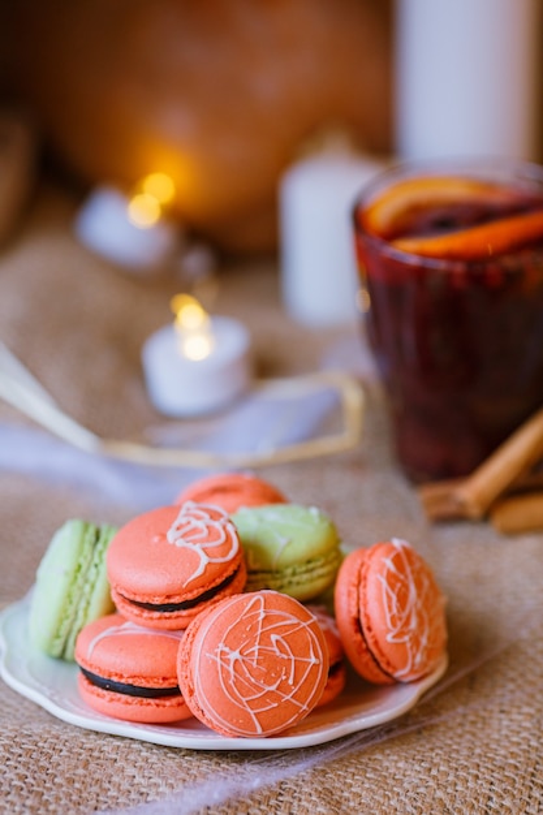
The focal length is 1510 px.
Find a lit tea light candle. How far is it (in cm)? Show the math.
Pixel: (195, 361)
Edge pixels: (171, 415), (216, 317)
Size in the image = √((216 - 171)² + (415 - 317)²) = 108 px
Physical size ≈ 4.6 cm
Depth = focal length × physical size / size in the image = 1510 × 4.6 / 108 = 64.3 cm
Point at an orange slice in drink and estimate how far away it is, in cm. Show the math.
Pixel: (426, 199)
Edge pixels: (361, 215), (513, 192)
Size in the image = √((513 - 361)² + (215 - 192)²) = 154 px
Physical size ≈ 5.7 cm
Depth = focal length × physical size / size in the image = 1510 × 5.7 / 154 = 55.9 cm
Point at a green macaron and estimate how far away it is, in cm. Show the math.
Pixel: (69, 587)
Edge pixels: (50, 655), (90, 522)
Size in the image = √((90 - 50)² + (655 - 522)²) = 139 px
Physical size ≈ 4.0 cm
Depth = focal length × physical size / size in the image = 1510 × 4.0 / 139 = 43.5 cm
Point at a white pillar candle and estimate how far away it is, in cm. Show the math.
Pixel: (320, 236)
Edge pixels: (314, 326), (326, 150)
Size in the image = √((326 - 314)² + (326 - 150)²) = 176 px
Physical size ≈ 8.1 cm
Depth = focal length × physical size / size in the image = 1510 × 8.1 / 176 = 69.5 cm
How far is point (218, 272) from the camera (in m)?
0.762
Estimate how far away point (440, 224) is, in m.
0.536
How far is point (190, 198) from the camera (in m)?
0.728
